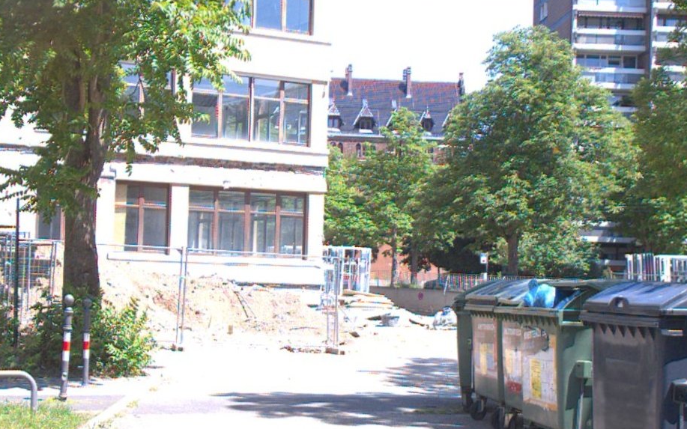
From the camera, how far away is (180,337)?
94.8 feet

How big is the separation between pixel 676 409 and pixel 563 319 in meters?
1.86

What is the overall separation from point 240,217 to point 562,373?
43.8 metres

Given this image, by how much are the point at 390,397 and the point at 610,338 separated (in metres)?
8.47

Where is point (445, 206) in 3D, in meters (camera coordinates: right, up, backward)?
(4.75, 0.36, -57.48)

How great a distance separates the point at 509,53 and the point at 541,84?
2307 mm

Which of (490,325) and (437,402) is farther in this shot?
(437,402)

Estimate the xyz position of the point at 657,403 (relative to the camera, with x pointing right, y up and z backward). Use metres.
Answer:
(2.00, -1.15, -7.87)

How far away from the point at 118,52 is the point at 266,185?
3254 cm

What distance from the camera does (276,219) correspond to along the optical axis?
4712 cm

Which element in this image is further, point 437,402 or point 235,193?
point 235,193

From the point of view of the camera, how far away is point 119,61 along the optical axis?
13.6 m

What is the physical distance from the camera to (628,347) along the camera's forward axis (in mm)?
8317

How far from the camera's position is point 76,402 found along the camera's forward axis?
13584 mm

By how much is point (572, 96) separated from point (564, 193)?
7.46 meters

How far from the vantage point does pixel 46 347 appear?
1569 cm

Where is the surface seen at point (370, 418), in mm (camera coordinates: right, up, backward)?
(303, -2182, -13607)

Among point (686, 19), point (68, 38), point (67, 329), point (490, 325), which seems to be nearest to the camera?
point (490, 325)

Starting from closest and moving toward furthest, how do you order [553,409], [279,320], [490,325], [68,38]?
1. [553,409]
2. [490,325]
3. [68,38]
4. [279,320]

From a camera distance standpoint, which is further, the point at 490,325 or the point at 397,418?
the point at 397,418

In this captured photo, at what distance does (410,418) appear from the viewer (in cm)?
1379

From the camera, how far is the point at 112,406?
13.4m

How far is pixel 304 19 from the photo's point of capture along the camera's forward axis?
1956 inches
